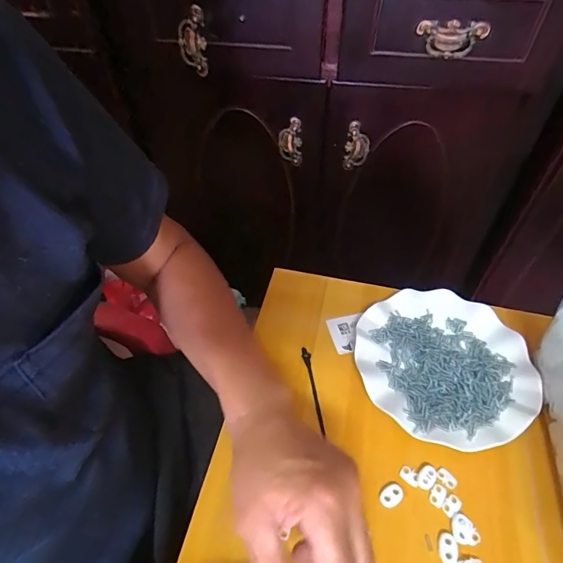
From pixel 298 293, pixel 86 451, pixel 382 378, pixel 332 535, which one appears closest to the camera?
pixel 332 535

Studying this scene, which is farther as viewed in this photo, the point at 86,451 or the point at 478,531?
the point at 478,531

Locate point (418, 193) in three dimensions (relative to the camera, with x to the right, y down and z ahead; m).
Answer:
(0.242, -0.156, 0.693)

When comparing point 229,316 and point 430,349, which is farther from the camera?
point 430,349

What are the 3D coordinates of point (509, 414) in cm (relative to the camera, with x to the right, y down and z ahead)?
(22.4, 13.1, 38.5)

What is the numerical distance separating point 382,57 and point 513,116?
8.68 inches

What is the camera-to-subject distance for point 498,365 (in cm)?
42.4

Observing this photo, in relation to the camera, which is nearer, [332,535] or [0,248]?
[0,248]

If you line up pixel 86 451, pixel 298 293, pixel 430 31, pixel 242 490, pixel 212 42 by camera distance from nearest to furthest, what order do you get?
pixel 242 490, pixel 86 451, pixel 430 31, pixel 212 42, pixel 298 293

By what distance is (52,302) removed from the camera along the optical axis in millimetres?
240

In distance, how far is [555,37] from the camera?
1.647ft

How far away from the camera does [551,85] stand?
1.807 ft

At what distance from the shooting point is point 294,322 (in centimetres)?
93.0

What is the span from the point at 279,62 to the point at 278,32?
41mm

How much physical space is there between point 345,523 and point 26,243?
0.818 ft

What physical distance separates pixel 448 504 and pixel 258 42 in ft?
1.961

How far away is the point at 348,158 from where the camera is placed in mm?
682

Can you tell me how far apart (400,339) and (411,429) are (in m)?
0.105

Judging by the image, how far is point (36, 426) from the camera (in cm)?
24.2

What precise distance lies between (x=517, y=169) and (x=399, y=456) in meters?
0.515

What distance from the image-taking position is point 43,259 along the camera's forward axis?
0.756ft

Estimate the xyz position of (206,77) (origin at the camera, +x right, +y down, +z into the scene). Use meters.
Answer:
(-0.115, -0.311, 0.595)

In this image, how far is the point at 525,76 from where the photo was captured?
54.2 cm
